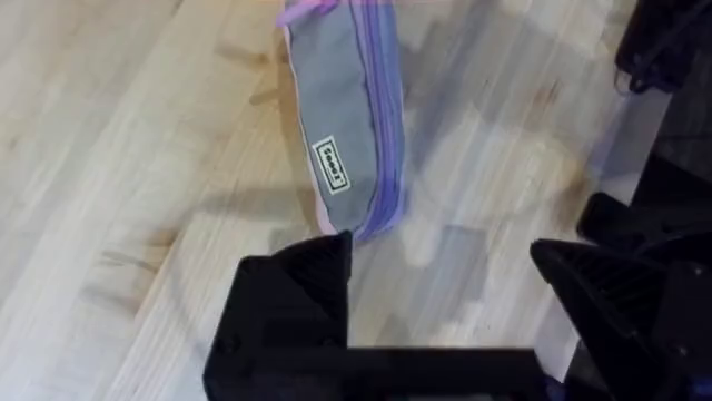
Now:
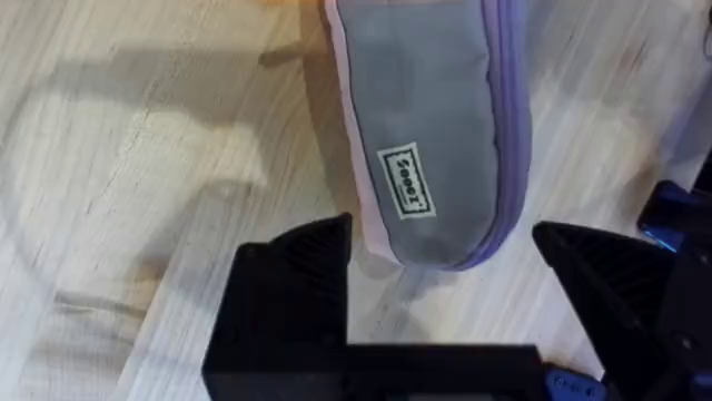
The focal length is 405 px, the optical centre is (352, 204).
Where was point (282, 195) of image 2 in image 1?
[260, 190]
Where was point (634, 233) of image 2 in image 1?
[576, 237]
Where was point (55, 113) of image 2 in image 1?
[120, 132]
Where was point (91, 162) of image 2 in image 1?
[137, 163]
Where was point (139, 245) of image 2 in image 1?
[160, 220]
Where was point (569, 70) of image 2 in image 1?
[489, 104]
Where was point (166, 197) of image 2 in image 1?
[181, 188]
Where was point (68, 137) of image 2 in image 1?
[126, 147]
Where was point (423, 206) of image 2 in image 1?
[343, 182]
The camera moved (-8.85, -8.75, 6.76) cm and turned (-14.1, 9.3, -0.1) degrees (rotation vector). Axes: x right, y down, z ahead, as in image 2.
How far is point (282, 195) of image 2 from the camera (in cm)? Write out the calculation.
Same point in image 1: (260, 190)
Lens distortion: small
Without the rotation = (260, 190) rotated by (14.1, -9.3, 0.1) degrees = (182, 83)
Shift in y = 83 - 195 = -112 px
Pixels from centre = 83 - 204 = -121 px
Depth = (focal length * move down - pixels from centre * move ahead) / shift = (405 * (-8.75) - (-121) * 6.76) / (-112) = (-3543.75 - (-817.96)) / (-112) = -2725.79 / (-112) = 24.3 cm
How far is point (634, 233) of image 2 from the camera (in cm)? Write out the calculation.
Same point in image 1: (576, 237)
Lens distortion: small
Without the rotation = (576, 237) rotated by (14.1, -9.3, 0.1) degrees = (498, 138)
Shift in x = 498 - 634 = -136 px
Pixels from centre = 498 - 352 = 146 px
Depth = (focal length * move right - pixels from centre * move ahead) / shift = (405 * (-8.85) - 146 * 6.76) / (-136) = (-3584.25 - 986.96) / (-136) = -4571.21 / (-136) = 33.6 cm
